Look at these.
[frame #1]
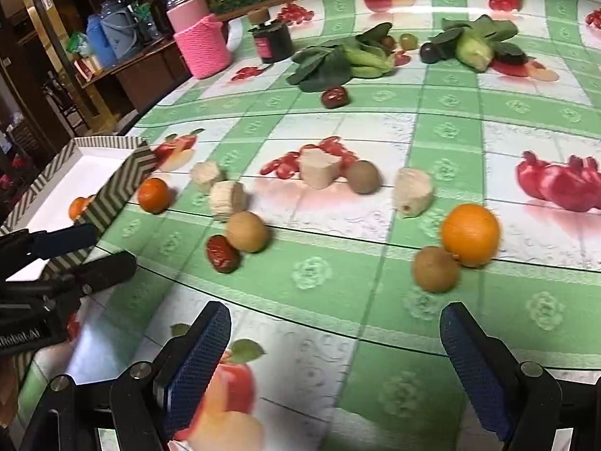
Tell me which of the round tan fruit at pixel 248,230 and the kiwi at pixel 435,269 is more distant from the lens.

The round tan fruit.

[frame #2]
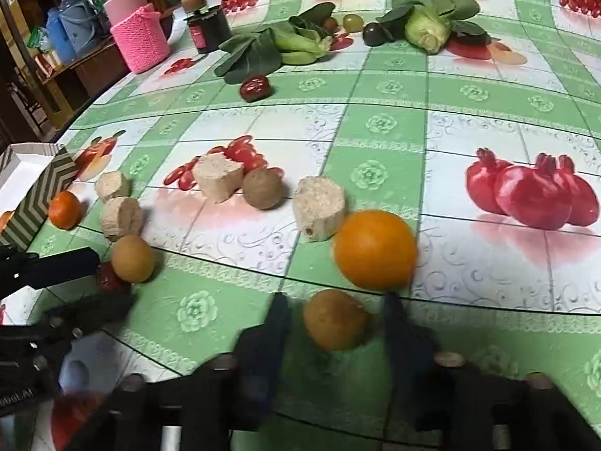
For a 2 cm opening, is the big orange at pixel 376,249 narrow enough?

No.

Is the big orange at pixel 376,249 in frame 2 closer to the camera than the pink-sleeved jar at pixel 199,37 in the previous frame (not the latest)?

Yes.

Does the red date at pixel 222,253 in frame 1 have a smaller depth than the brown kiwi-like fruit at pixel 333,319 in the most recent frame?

No.

